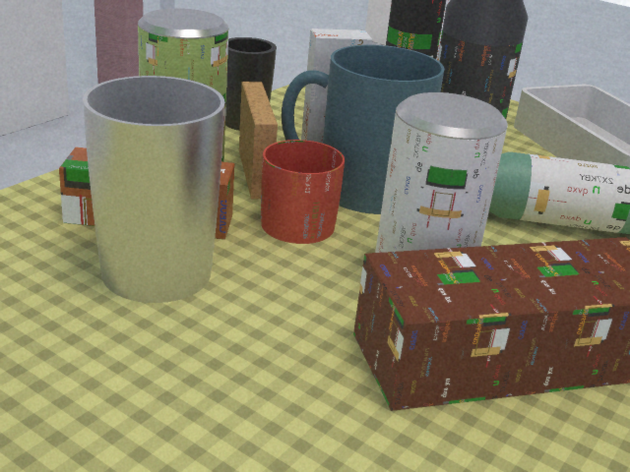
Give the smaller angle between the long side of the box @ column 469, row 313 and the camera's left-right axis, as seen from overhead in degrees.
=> 15°
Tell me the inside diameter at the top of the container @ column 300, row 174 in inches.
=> 2 in
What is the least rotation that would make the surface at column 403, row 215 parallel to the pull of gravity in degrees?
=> 0°
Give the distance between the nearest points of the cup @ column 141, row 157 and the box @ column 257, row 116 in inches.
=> 3 in
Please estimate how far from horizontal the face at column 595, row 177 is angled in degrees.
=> 32°
